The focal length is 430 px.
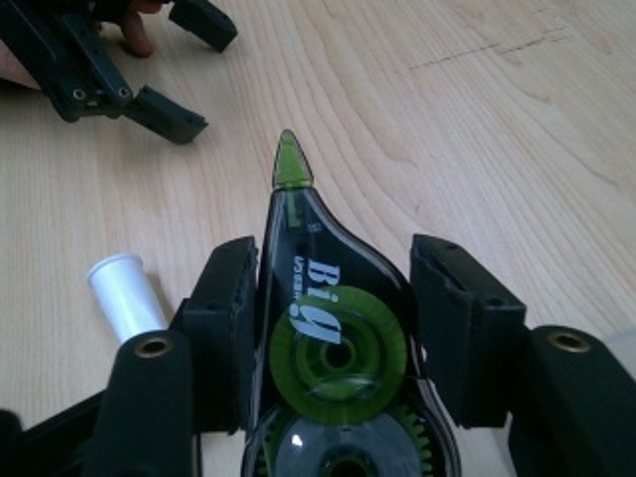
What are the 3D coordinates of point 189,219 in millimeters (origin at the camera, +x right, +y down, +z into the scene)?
(-70, -10, 233)

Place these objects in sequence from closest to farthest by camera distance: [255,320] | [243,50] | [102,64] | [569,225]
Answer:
[255,320] → [102,64] → [569,225] → [243,50]

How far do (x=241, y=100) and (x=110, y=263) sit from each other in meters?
0.13

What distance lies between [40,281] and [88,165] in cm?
7.3

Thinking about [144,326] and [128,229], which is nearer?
[144,326]

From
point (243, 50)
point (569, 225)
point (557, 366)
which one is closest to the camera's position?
point (557, 366)

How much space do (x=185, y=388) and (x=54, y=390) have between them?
0.585ft

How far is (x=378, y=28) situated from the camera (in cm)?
29.9

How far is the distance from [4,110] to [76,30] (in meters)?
0.11

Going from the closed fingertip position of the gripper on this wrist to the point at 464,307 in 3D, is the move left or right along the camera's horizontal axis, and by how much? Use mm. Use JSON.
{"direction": "right", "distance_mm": 22}

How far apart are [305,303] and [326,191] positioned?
0.508 feet

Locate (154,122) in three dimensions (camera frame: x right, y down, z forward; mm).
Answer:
(-90, -63, 231)

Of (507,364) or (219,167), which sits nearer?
(507,364)

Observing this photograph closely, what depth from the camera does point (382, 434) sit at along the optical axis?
0.09 m

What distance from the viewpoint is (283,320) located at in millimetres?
90

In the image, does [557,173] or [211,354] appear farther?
[557,173]

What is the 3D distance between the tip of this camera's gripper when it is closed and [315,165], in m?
0.14

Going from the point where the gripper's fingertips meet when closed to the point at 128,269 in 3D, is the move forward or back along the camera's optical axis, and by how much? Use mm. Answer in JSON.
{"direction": "forward", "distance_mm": 82}

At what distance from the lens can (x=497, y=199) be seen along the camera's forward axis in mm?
237

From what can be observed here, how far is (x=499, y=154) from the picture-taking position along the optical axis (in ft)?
0.82

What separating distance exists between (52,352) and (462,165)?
0.23 m

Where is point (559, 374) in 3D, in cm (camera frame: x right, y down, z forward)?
(3.4, 1.9, 6.2)

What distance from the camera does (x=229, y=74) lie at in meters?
0.28

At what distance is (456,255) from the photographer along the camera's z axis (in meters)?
0.09

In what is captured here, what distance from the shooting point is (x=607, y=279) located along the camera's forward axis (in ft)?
0.71

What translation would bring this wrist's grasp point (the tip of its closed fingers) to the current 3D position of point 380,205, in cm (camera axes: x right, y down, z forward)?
(3.0, -2.4, 12.3)

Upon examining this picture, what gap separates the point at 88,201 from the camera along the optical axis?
238 mm
